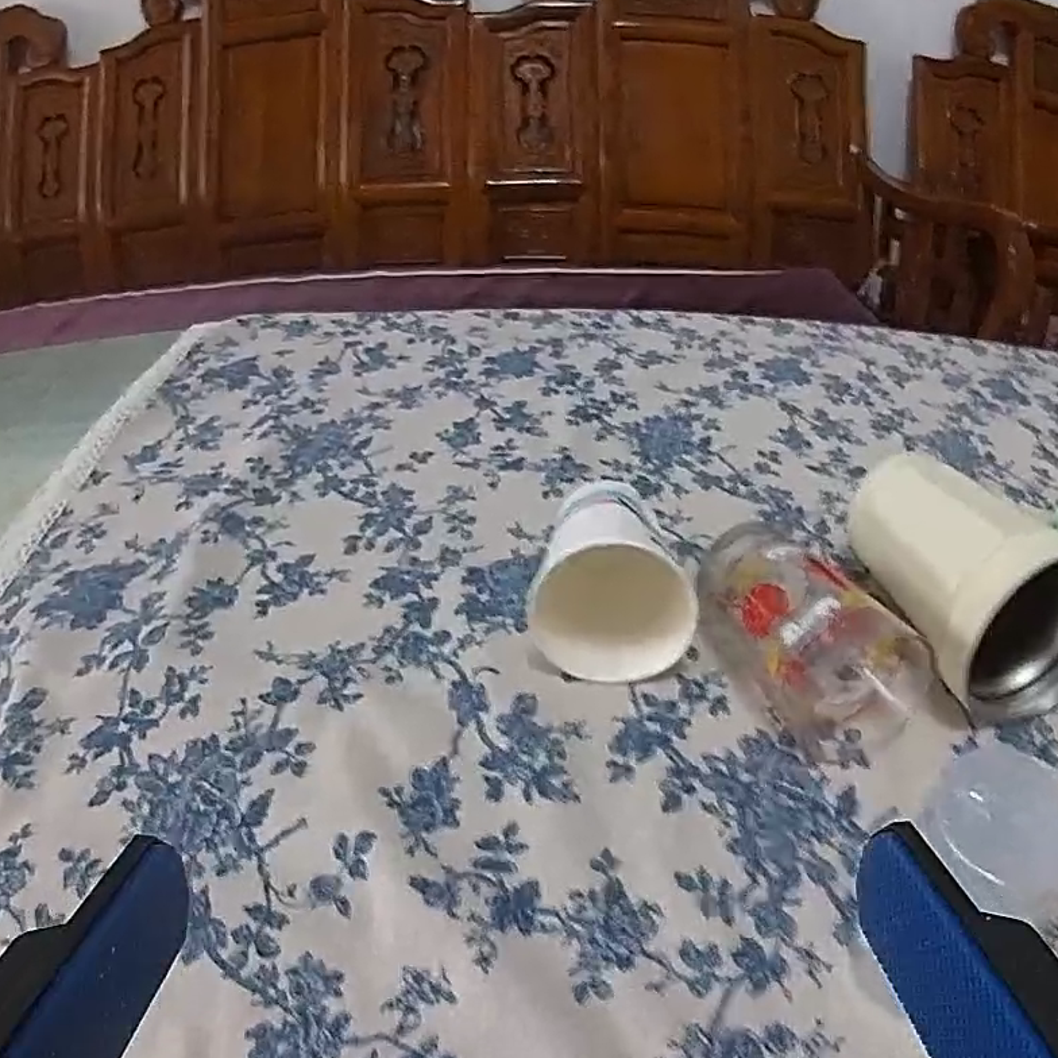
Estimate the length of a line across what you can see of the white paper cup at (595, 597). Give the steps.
True span ≈ 7.0 cm
Edge pixels: (533, 642), (667, 548)
Apparent span = √((667 - 533)² + (642 - 548)²) = 164 px
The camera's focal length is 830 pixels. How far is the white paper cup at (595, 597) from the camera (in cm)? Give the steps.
Depth = focal length × true span / apparent span = 830 × 7.0 / 164 = 35.4 cm
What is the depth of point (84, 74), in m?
1.18
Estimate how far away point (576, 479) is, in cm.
50.4
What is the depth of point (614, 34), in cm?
117.6
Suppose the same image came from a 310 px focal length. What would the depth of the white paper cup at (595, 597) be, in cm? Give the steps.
Depth = focal length × true span / apparent span = 310 × 7.0 / 164 = 13.2 cm
